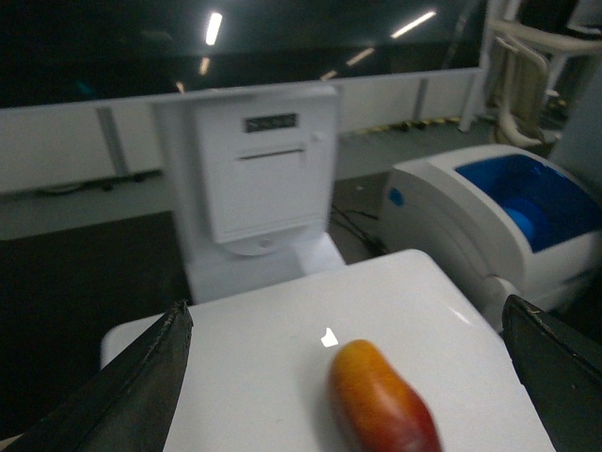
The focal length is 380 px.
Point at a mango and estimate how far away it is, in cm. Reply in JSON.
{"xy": [382, 401], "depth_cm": 25.2}
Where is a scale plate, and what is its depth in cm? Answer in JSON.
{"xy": [245, 376], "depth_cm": 31.6}
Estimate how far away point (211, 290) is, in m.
0.401
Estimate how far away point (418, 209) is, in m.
0.451
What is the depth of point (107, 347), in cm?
32.5
